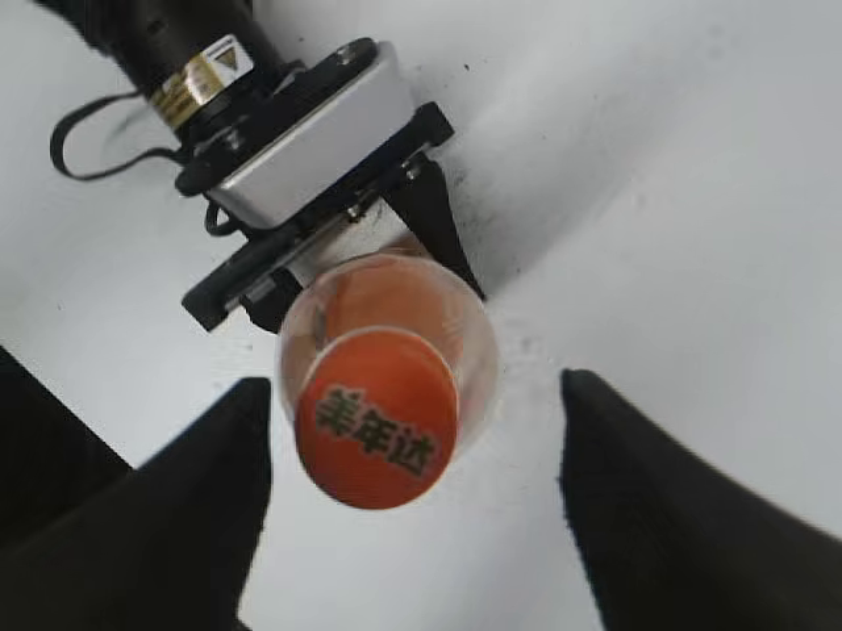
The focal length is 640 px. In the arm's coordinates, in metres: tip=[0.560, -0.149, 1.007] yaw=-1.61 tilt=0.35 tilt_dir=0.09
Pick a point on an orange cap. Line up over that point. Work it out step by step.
Orange cap: at (376, 418)
Going straight down, the gripper lands at: (418, 426)
Error right in the image ≈ -0.006 m
Error up in the image ≈ 0.006 m
Image right, in the arm's axes = (cos(yaw), sin(yaw)) = (cos(-1.61), sin(-1.61)) = (-0.039, -0.999)
Image up, in the arm's axes = (-sin(yaw), cos(yaw)) = (0.999, -0.039)
Move = error right × image right + error up × image up = -0.006 × (-0.039, -0.999) + 0.006 × (0.999, -0.039) = (0.006, 0.006) m
New position = tip + move = (0.560, -0.149) + (0.006, 0.006) = (0.566, -0.143) m
Length of the move = √(0.006² + 0.006²) = 0.008 m
Lined up already (within 0.02 m)? 0.008 < 0.02, so yes
